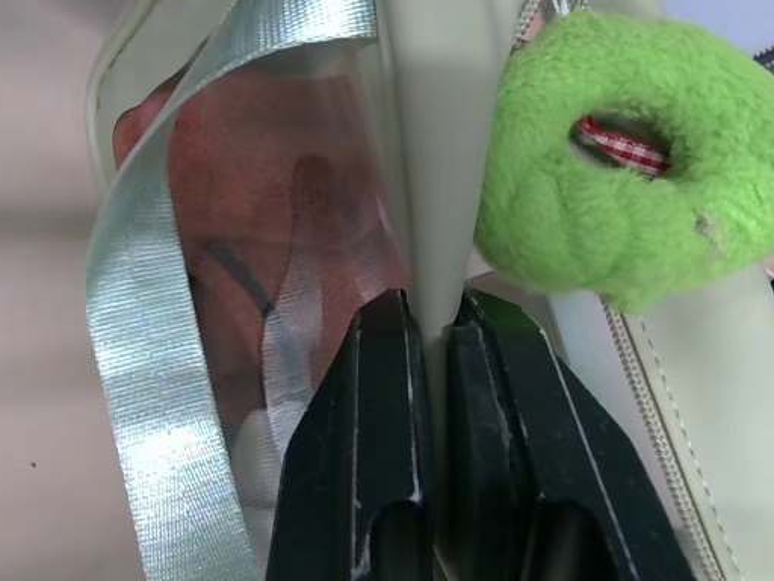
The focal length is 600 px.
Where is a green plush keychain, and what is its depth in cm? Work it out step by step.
Location: (566, 223)
Endpoints: (621, 309), (690, 24)
Size in pixels = √((690 - 621)² + (309 - 24)²) = 293 px
True size ≈ 5.0 cm
Depth = focal length · true size / size in pixels = 600 · 5.0 / 293 = 10.2 cm
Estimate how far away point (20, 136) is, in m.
0.197
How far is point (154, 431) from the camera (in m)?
0.115
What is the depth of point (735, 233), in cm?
9.2
